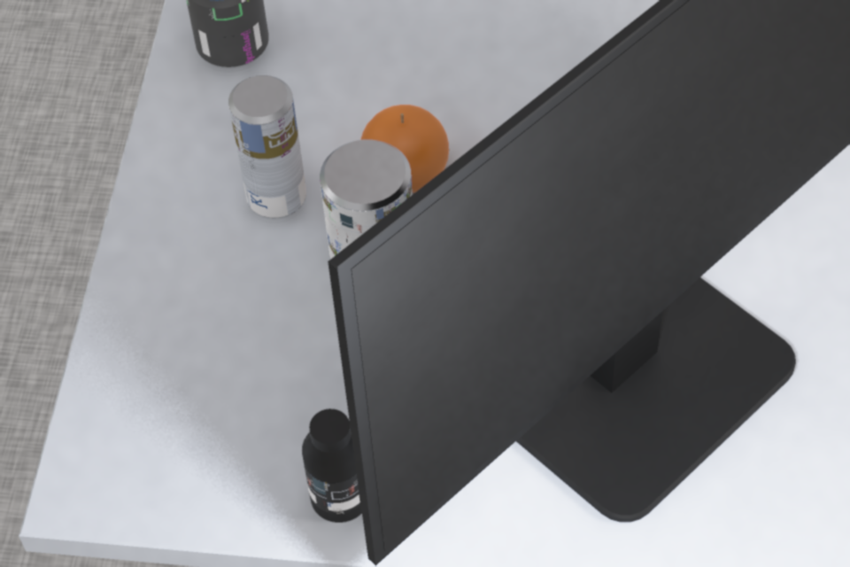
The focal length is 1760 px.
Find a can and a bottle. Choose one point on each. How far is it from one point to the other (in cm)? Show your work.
Can: pixel (268, 145), depth ≈ 145.6 cm
Bottle: pixel (331, 467), depth ≈ 130.3 cm
Offset across the image ≈ 25.6 cm
Depth offset = 145.6 - 130.3 = 15.3 cm
Straight-line distance = √(offset across the image² + depth offset²) = √(25.6² + 15.3²) = 29.8 cm
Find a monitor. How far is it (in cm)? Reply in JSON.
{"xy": [591, 267], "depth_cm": 120.2}
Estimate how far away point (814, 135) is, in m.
1.370
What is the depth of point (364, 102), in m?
1.614
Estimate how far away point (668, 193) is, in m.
1.224
